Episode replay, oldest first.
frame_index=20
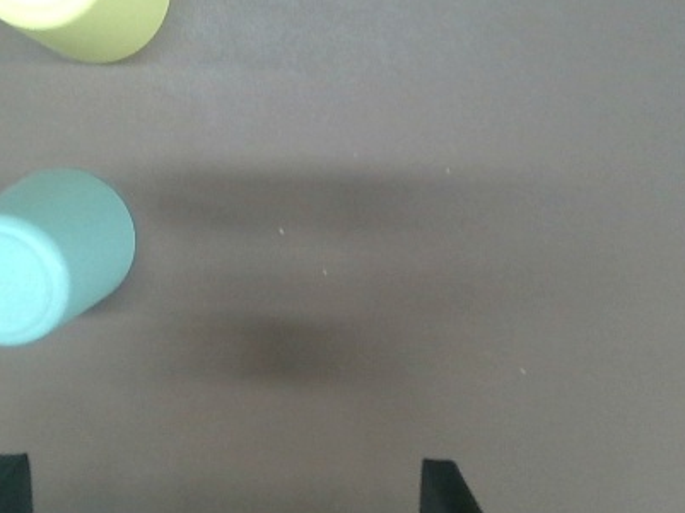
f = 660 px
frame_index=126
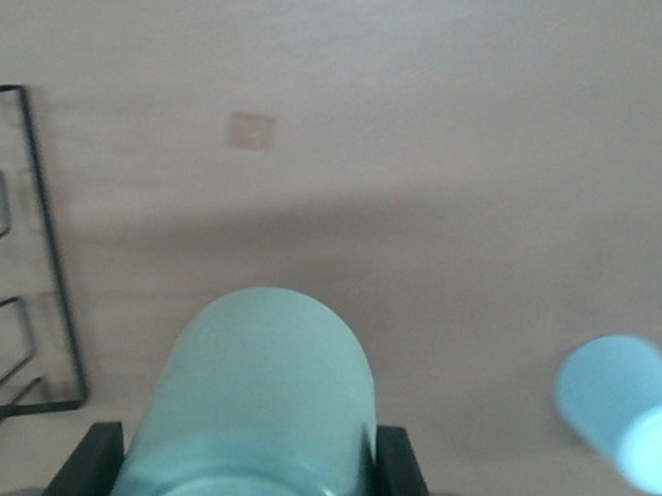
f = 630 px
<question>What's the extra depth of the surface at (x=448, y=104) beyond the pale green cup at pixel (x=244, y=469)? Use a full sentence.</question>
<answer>The distance from the camera to the surface at (x=448, y=104) exceeds that to the pale green cup at pixel (x=244, y=469) by 278 mm.</answer>
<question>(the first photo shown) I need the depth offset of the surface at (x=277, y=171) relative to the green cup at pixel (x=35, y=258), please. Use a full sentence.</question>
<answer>Subtracting the depth of the green cup at pixel (x=35, y=258) from that of the surface at (x=277, y=171) gives 83 mm.</answer>
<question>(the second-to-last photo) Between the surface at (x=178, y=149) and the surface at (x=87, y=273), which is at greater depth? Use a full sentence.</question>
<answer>Comparing how far the surface at (x=178, y=149) and the surface at (x=87, y=273) are from the camera, the farther is the surface at (x=178, y=149).</answer>
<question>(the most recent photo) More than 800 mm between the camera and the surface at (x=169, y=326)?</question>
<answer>nope</answer>
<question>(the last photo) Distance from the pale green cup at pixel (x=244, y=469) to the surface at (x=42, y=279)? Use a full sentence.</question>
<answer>The Euclidean distance from the surface at (x=42, y=279) to the pale green cup at pixel (x=244, y=469) measures 357 mm.</answer>
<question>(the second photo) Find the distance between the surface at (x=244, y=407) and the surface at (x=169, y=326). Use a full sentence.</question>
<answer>The segment joining the surface at (x=244, y=407) and the surface at (x=169, y=326) has a length of 315 mm.</answer>
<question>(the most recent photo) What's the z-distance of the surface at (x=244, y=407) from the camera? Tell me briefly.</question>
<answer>The depth of the surface at (x=244, y=407) is 134 mm.</answer>
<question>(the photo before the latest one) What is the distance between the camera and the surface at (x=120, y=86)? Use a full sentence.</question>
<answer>Measured from the camera, the surface at (x=120, y=86) is 319 mm away.</answer>
